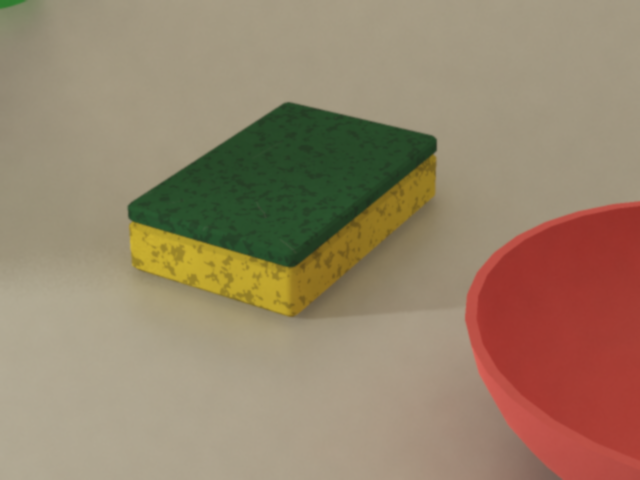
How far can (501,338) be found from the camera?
39.9 cm

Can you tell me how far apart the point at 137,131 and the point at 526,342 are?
231mm

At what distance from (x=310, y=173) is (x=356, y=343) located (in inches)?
2.90

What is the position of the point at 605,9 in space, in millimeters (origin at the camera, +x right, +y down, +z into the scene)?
(138, -112, 708)

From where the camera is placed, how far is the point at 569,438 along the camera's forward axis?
33.3 cm

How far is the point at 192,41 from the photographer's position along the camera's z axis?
0.672 m

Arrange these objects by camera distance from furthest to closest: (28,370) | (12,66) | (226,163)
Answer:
(12,66)
(226,163)
(28,370)

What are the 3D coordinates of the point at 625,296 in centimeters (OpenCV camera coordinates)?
(9.1, 1.7, 43.3)

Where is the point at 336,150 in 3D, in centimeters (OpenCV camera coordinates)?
(0.6, -3.1, 51.0)

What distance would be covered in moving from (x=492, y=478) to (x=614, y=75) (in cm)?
29.2

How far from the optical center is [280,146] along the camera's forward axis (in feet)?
1.685

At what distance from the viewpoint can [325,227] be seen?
0.461 metres

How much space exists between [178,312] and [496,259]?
111 millimetres

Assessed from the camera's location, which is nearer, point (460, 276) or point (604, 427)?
point (604, 427)

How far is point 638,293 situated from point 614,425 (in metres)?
0.050

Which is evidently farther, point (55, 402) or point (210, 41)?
point (210, 41)

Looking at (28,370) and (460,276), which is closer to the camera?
(28,370)

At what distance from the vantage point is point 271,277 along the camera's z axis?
45.4 centimetres

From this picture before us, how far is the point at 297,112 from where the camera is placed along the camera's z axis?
1.770 ft

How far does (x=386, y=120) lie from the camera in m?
0.593

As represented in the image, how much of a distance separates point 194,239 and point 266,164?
0.049 m

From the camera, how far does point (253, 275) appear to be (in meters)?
0.458

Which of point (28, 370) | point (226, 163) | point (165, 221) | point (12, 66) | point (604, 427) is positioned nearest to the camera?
point (604, 427)
